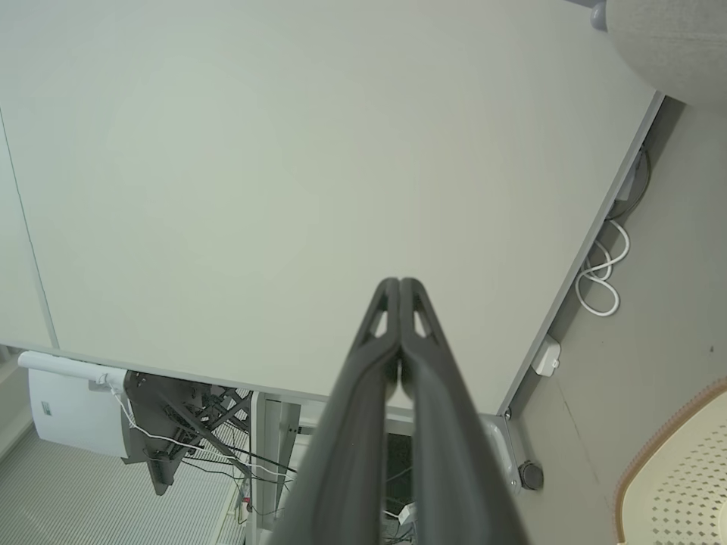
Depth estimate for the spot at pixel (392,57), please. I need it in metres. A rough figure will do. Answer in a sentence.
The estimated depth of the spot at pixel (392,57) from the camera is 0.61 metres.
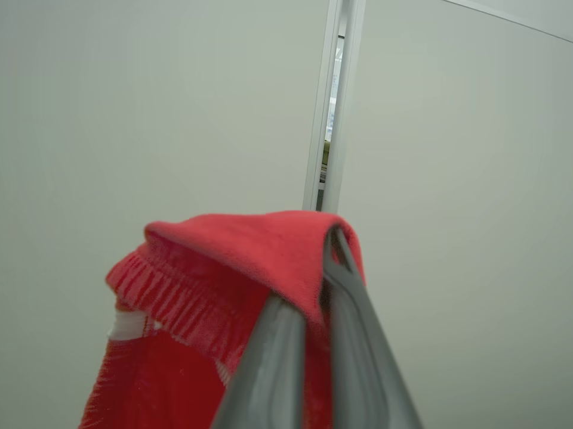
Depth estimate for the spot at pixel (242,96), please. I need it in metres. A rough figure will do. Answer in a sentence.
The estimated depth of the spot at pixel (242,96) from the camera is 0.61 metres.
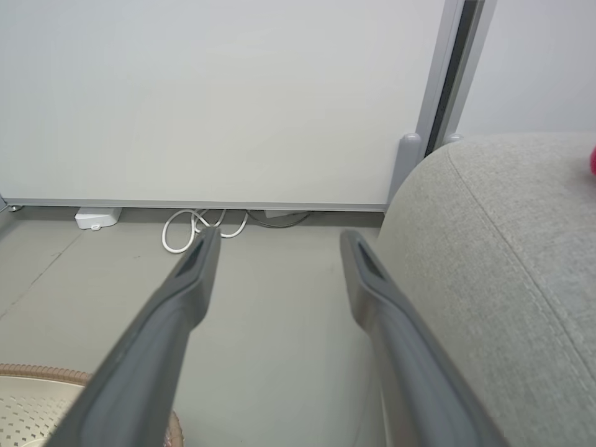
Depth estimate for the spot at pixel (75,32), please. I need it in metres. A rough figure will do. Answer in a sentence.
The estimated depth of the spot at pixel (75,32) from the camera is 0.48 metres.
